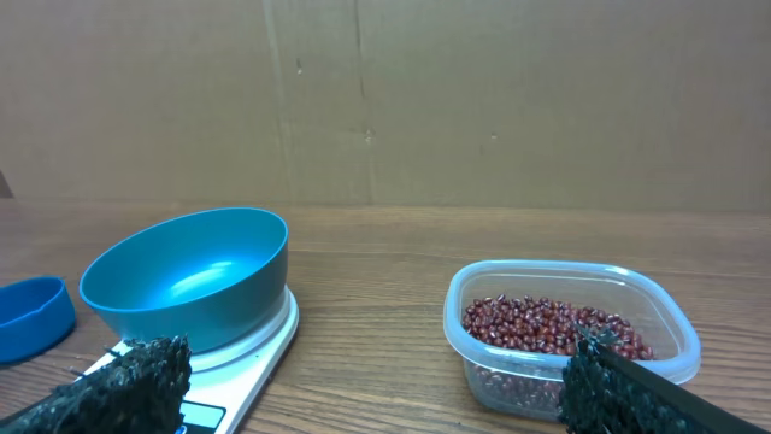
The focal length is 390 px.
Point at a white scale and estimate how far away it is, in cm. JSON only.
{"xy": [234, 368], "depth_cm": 31.6}
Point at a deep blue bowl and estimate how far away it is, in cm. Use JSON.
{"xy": [188, 279], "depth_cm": 40.3}
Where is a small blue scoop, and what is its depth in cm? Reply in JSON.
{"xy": [33, 329], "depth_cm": 36.9}
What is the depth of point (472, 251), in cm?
50.2
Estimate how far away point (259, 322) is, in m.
0.326
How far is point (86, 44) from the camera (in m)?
0.663
